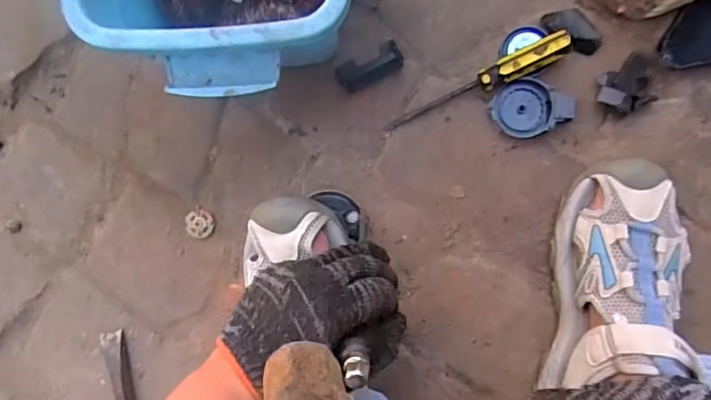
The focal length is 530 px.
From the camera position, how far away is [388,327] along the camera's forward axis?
34.6 centimetres

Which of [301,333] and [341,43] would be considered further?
[341,43]

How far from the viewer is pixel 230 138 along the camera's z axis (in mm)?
508

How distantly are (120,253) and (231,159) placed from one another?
0.15 metres

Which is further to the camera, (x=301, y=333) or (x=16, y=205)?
(x=16, y=205)

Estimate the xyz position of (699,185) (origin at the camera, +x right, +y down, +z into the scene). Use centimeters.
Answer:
(30.7, -1.3, 47.0)

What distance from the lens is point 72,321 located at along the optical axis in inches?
20.76

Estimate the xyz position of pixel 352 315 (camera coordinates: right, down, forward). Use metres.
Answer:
(-0.002, 0.070, 0.320)

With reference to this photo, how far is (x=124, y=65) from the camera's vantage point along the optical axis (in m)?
0.51

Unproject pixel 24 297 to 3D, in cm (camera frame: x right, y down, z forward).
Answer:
(-33.0, 9.7, 52.6)

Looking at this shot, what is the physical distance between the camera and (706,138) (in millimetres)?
466

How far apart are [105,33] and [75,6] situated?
25mm

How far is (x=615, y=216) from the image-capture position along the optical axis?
42.9 centimetres

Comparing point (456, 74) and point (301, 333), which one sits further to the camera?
point (456, 74)

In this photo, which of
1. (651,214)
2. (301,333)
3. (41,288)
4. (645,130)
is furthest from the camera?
(41,288)

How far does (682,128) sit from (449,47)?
222 mm

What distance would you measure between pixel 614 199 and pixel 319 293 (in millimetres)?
264

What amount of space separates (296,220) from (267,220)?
0.03 meters

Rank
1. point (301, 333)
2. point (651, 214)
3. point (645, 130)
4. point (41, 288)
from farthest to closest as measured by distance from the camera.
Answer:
point (41, 288) → point (645, 130) → point (651, 214) → point (301, 333)

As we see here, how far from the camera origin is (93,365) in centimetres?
52.9

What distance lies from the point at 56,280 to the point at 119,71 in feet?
0.71

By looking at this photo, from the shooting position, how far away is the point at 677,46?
1.512ft

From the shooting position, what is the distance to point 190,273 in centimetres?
51.7
